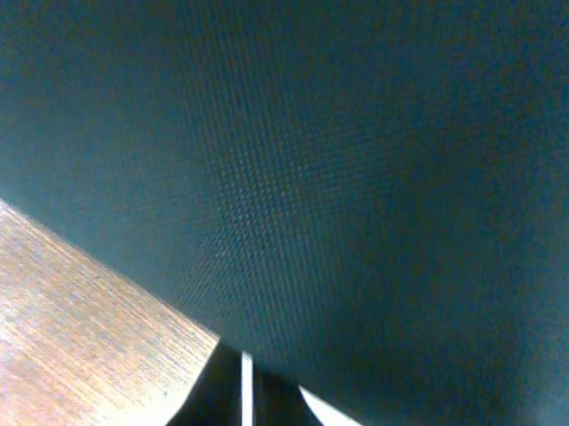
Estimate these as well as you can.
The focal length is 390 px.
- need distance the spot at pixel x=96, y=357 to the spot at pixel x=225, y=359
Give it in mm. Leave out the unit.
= 121
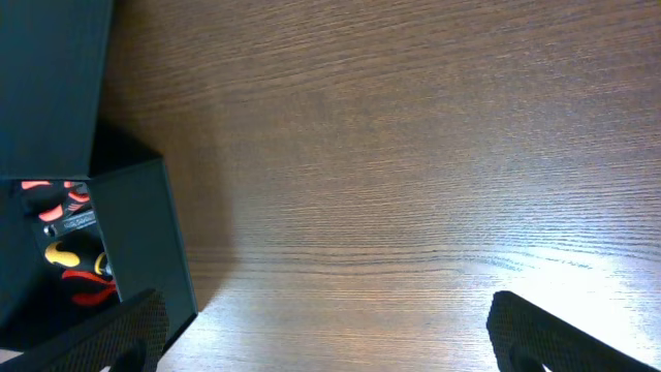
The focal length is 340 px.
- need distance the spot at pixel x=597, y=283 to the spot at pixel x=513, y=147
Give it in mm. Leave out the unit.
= 131
